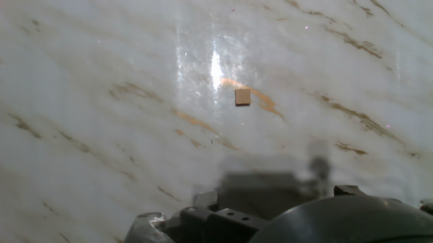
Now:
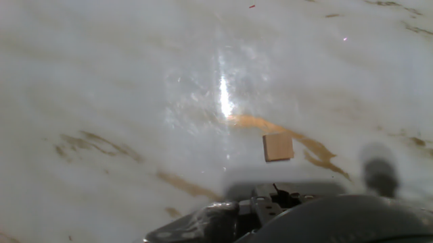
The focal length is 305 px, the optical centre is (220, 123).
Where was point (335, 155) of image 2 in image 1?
[276, 104]
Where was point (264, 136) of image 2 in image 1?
[235, 90]
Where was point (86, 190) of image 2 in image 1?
[128, 118]
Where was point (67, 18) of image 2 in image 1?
[117, 10]
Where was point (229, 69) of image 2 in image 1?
[217, 49]
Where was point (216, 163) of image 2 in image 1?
[206, 106]
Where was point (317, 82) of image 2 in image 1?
[269, 60]
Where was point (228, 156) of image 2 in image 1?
[213, 102]
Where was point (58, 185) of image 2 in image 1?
[111, 114]
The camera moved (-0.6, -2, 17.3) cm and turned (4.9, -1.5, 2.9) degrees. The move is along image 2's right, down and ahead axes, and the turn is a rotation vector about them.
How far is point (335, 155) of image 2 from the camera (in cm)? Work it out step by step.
In image 1: (276, 104)
Lens distortion: small
Without the rotation = (276, 104) rotated by (-4.9, 1.5, -2.9) degrees = (284, 127)
Shift in x = 284 - 335 = -51 px
Pixels from centre = 284 - 220 = 64 px
Depth = (focal length * move right - pixels from centre * move ahead) / shift = (305 * (-0.6) - 64 * 17.3) / (-51) = (-183 - 1107.2) / (-51) = -1290.2 / (-51) = 25.3 cm
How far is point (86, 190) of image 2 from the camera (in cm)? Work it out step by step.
In image 1: (128, 118)
Lens distortion: small
Without the rotation = (128, 118) rotated by (-4.9, 1.5, -2.9) degrees = (137, 148)
Shift in x = 137 - 86 = 51 px
Pixels from centre = 137 - 220 = -83 px
Depth = (focal length * move right - pixels from centre * move ahead) / shift = (305 * (-0.6) - (-83) * 17.3) / 51 = (-183 - (-1435.9)) / 51 = 1252.9 / 51 = 24.6 cm
